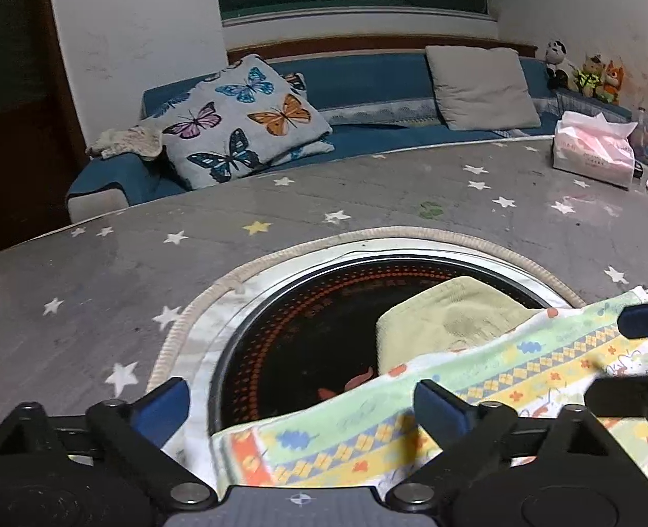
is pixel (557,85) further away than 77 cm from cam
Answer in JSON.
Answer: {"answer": true}
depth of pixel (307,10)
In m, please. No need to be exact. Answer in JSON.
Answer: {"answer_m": 1.98}
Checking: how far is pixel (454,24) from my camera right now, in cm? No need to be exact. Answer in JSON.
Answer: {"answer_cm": 224}
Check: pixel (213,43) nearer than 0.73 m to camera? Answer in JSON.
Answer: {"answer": false}
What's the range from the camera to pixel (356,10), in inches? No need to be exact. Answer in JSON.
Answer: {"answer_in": 80}
